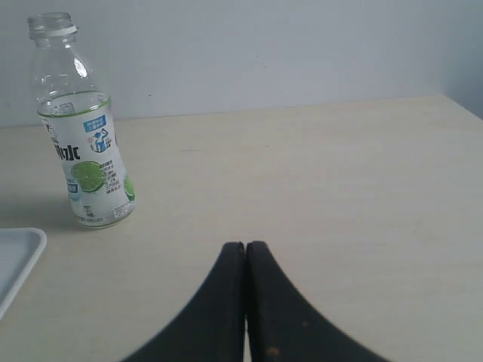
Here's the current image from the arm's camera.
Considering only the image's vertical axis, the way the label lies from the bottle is down.
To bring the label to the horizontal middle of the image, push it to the right.
